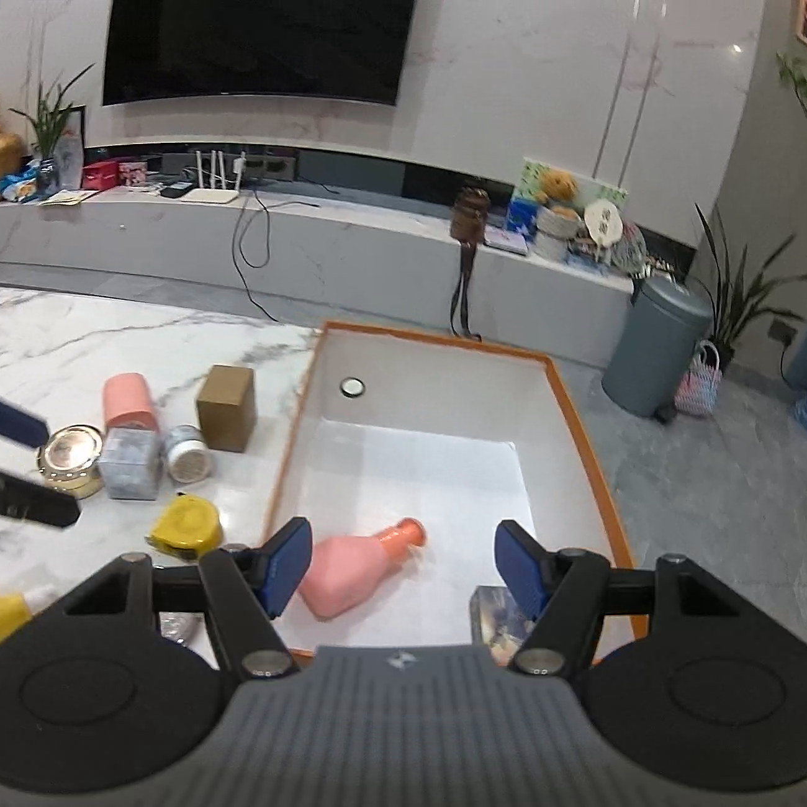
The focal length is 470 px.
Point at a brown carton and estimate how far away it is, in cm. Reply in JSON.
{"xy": [227, 401], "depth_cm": 38.2}
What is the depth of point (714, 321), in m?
1.418
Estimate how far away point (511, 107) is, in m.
1.254
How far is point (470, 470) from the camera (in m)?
0.449
